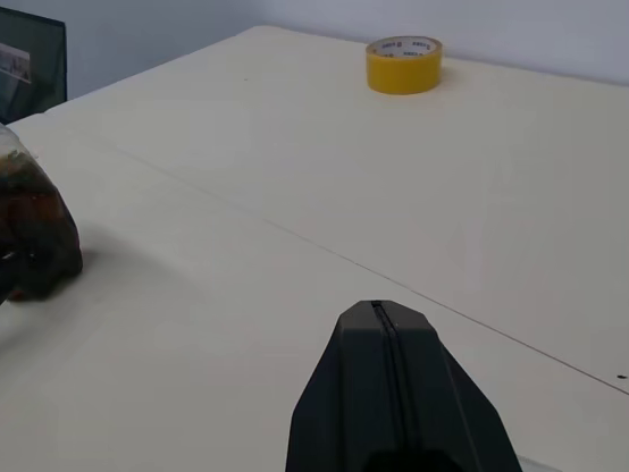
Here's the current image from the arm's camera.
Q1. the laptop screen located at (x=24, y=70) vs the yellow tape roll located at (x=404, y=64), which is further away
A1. The laptop screen is farther.

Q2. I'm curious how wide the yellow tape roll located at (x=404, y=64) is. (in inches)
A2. Looks like 3 in.

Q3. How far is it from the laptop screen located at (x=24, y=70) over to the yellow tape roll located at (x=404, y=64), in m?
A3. Straight line: 0.76 m.

